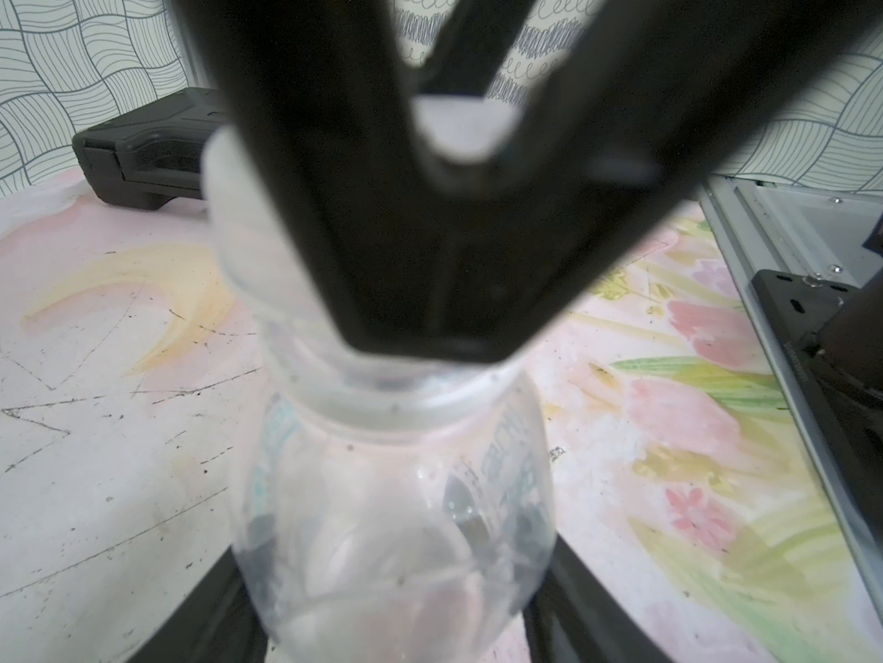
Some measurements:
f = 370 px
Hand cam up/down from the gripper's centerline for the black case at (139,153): Up.
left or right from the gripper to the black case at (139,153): Left.
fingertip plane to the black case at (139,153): 31.4 cm.
